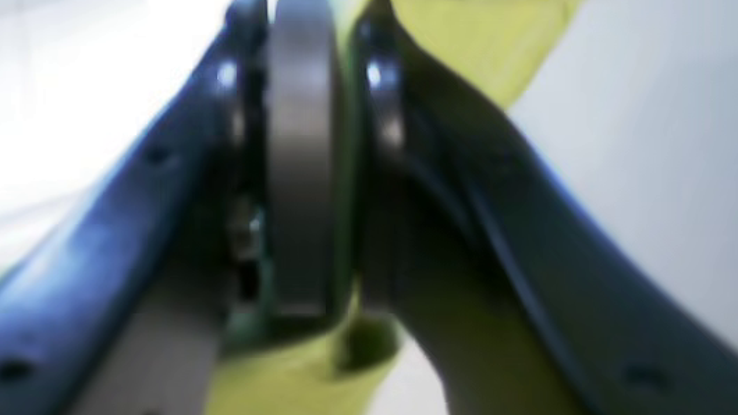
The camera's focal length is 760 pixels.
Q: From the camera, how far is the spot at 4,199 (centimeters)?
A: 47.9 centimeters
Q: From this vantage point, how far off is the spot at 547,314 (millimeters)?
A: 65 millimeters
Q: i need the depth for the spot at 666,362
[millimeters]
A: 61 millimeters
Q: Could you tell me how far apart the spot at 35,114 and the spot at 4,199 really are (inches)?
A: 2.4 inches
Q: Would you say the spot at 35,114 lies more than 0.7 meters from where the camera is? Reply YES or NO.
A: NO
